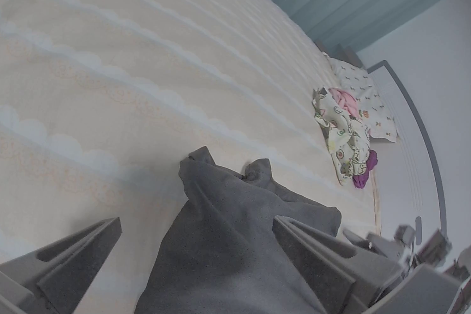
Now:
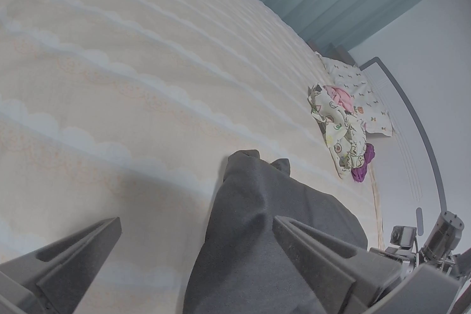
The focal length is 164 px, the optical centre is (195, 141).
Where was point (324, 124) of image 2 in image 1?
[327, 129]
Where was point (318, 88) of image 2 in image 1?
[323, 91]
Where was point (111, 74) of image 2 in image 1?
[102, 78]
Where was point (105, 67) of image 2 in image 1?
[97, 70]
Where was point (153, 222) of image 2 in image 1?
[138, 231]
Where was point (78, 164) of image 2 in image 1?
[65, 171]
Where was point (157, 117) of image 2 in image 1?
[148, 124]
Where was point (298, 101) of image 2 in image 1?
[301, 105]
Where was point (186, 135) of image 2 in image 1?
[177, 143]
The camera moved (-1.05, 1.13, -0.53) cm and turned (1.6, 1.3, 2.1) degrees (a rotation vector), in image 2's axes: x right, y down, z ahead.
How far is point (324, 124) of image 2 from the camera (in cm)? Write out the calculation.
Match in image 1: (327, 129)
Lens distortion: too large to triangulate
Estimated depth ≈ 34.4 cm
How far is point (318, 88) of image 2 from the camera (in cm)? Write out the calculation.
Match in image 1: (323, 91)
Lens distortion: too large to triangulate
Estimated depth ≈ 38.3 cm
